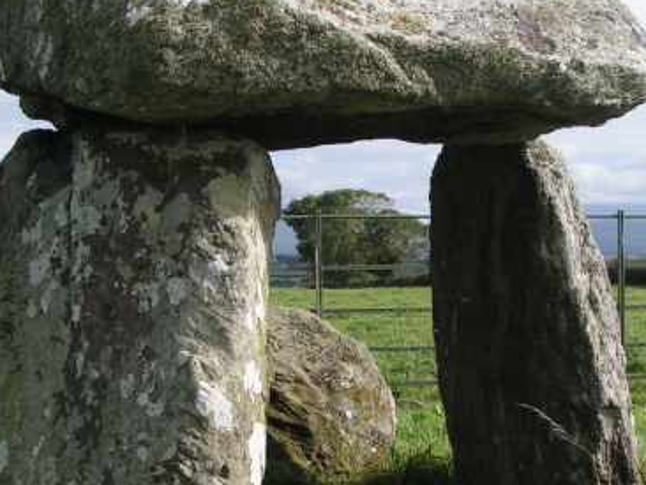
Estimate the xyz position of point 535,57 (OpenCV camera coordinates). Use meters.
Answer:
(0.84, -0.73, 3.90)

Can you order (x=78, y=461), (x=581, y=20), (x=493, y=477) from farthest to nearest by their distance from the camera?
(x=493, y=477), (x=581, y=20), (x=78, y=461)

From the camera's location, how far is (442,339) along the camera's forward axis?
5.56 m

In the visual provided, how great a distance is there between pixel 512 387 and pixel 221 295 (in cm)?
212

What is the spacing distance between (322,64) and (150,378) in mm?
1248

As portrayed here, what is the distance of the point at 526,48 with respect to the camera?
3.91 metres

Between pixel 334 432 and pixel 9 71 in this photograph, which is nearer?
pixel 9 71

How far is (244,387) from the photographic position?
3.54 m

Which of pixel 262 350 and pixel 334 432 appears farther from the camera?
pixel 334 432

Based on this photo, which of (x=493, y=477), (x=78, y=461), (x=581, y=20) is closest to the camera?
(x=78, y=461)

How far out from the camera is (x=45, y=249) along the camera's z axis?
3851 mm

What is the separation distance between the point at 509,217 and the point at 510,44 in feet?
4.61

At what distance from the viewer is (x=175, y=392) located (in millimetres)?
3420

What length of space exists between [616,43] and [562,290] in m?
1.29

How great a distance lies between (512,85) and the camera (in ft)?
12.7

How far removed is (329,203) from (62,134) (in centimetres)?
3035

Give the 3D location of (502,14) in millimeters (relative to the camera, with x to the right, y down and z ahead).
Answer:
(719, -914, 3977)

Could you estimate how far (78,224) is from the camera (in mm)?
3791

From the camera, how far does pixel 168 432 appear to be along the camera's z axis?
11.1 ft

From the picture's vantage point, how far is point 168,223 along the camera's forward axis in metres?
3.66

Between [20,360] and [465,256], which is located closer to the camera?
[20,360]

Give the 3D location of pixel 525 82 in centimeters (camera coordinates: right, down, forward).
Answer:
(79, -63, 389)

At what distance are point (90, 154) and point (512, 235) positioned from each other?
2.23 m
